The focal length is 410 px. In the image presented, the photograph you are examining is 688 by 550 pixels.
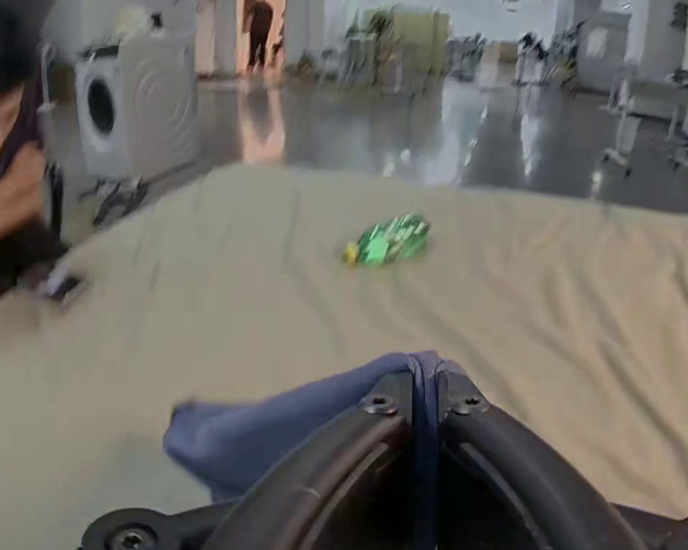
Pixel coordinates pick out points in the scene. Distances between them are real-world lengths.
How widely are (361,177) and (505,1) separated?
21.714 feet

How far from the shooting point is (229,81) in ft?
19.924

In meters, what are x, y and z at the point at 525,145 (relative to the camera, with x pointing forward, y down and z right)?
(3.119, -1.091, 1.540)

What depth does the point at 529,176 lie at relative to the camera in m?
2.489

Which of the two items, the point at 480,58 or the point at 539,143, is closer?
the point at 539,143

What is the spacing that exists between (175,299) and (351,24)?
6.999 meters

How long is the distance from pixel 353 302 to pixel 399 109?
13.772 feet

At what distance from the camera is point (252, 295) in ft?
2.007

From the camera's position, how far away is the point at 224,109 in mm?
4408

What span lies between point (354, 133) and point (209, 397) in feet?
10.909

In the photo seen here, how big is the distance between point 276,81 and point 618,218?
6.160 m

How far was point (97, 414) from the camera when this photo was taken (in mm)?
415

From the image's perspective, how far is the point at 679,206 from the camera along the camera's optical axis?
1.980m

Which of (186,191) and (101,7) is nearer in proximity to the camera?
(186,191)

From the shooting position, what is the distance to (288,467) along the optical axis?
0.247ft

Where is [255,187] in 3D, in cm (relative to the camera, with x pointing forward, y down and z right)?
(98.6, -20.8, -22.3)

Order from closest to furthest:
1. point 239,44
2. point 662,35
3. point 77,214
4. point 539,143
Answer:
point 77,214 → point 539,143 → point 662,35 → point 239,44

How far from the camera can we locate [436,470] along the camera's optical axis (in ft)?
0.303

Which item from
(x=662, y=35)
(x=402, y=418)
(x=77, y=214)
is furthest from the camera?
(x=662, y=35)

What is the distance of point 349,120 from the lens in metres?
3.889

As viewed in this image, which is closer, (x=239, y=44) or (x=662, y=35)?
(x=662, y=35)

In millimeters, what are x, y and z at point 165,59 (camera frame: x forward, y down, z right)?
(2073, -1200, -1117)

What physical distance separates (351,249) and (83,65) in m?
2.368
